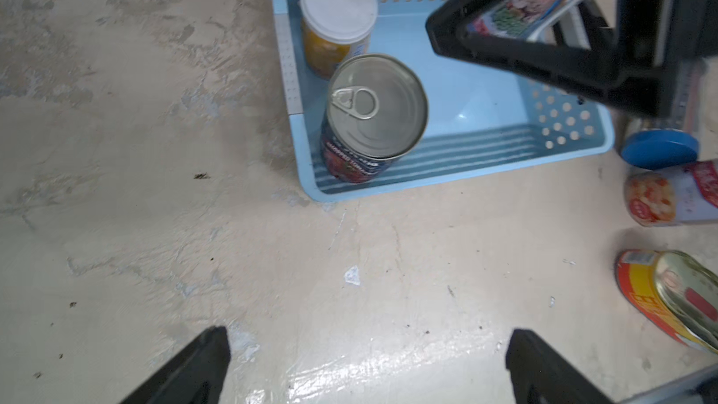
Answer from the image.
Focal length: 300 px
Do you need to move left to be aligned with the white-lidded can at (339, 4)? Yes.
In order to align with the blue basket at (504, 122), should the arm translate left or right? That's right.
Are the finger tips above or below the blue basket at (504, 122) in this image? The finger tips appear below the blue basket at (504, 122) in the image.
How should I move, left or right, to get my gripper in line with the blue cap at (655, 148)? Right for the blue cap at (655, 148).
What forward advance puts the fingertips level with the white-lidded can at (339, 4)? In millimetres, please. 216mm from the fingertips.
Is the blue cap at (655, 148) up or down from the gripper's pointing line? Go down.
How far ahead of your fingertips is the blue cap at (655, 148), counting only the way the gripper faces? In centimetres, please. That'd be 26.5cm.
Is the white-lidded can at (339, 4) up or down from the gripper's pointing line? It's up.
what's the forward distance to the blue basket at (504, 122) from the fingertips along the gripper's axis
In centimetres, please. Around 27.7cm to go.
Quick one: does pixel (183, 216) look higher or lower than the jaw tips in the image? In the image, pixel (183, 216) appears higher than the jaw tips.
